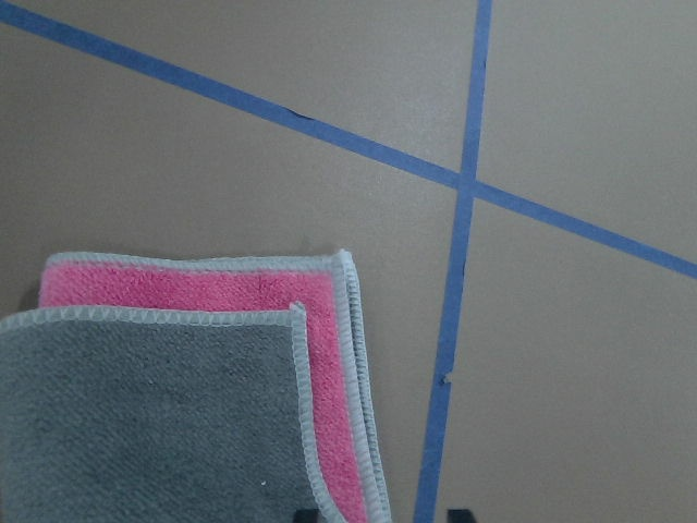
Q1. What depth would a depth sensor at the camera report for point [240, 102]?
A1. 9.5 inches

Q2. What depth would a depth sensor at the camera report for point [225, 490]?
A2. 7.4 inches

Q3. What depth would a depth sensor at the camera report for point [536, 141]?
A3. 11.9 inches

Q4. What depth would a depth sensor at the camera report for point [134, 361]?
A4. 7.4 inches

